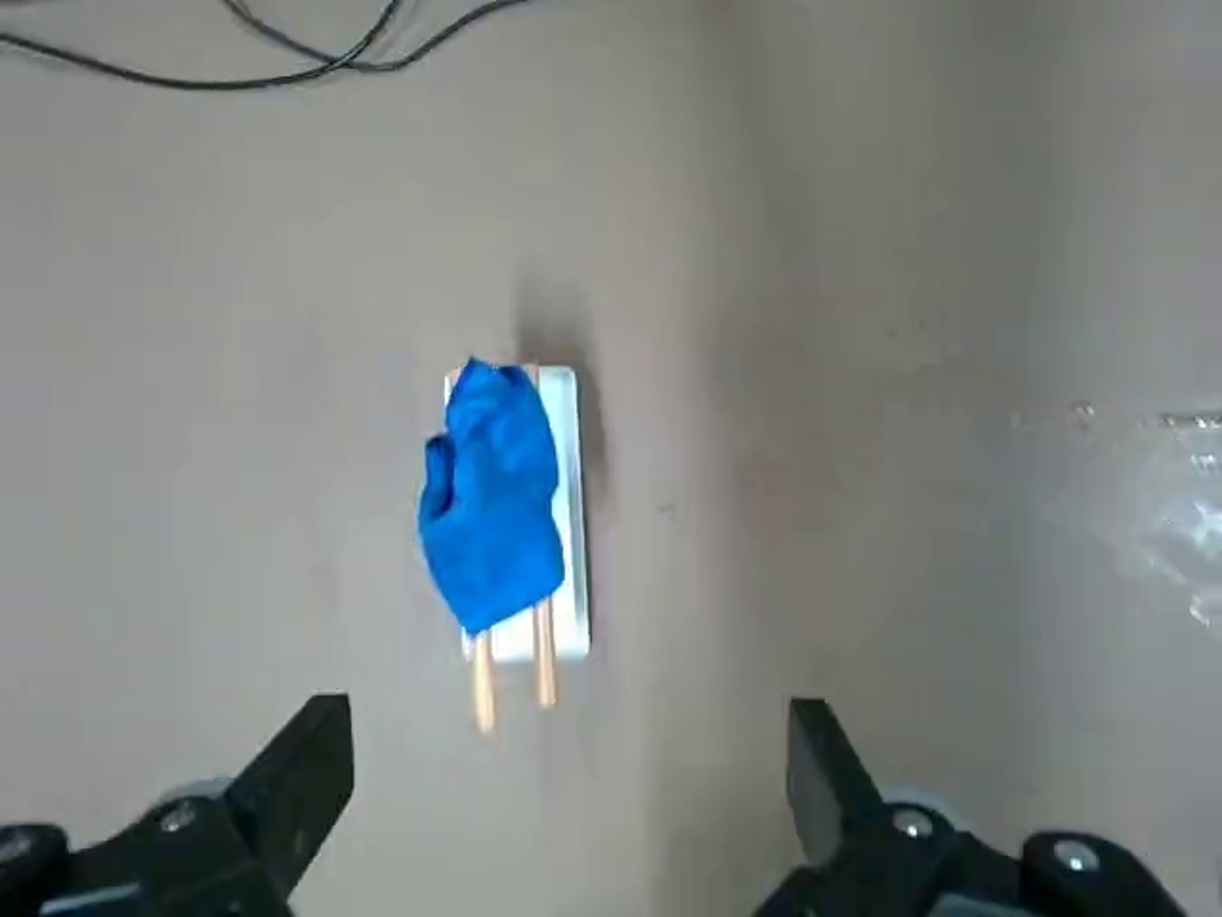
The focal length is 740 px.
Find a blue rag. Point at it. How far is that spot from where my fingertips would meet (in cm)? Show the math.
Where the fingertips would meet: pixel (575, 709), depth ≈ 15.6 cm
Blue rag: pixel (489, 535), depth ≈ 44.3 cm
Forward = object depth - fingertip depth = 44.3 - 15.6 = 28.7 cm
Right of the fingertips ≈ -6.6 cm
Down from the fingertips ≈ -1.1 cm
Distance = √(forward² + right² + down²) = √(28.7² + (-6.6)² + (-1.1)²) = 29.5 cm
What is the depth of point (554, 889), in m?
0.649
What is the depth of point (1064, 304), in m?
0.600
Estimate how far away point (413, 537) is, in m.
0.620
